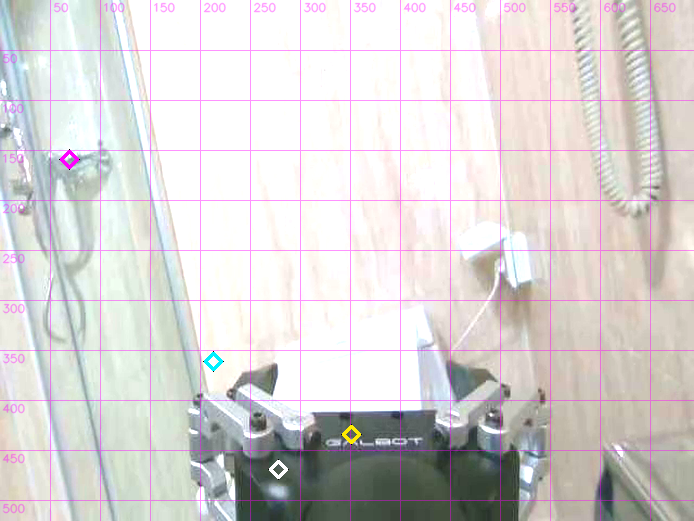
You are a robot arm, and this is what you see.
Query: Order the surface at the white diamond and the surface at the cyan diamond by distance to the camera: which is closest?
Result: the surface at the white diamond
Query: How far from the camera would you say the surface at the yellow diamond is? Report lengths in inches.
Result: 5.5 in
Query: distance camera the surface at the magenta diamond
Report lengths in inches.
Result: 38.4 in
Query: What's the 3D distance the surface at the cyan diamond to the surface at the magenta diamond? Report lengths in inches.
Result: 24.5 in
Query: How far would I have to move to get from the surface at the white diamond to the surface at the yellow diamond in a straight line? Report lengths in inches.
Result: 1.2 in
